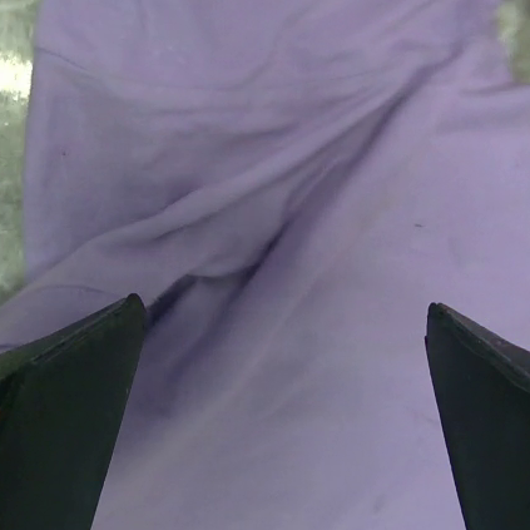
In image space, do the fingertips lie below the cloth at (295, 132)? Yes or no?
Yes
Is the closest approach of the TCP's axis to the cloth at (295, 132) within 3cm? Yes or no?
Yes
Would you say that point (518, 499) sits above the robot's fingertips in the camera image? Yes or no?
No
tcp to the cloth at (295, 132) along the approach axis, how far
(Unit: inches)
4.1in
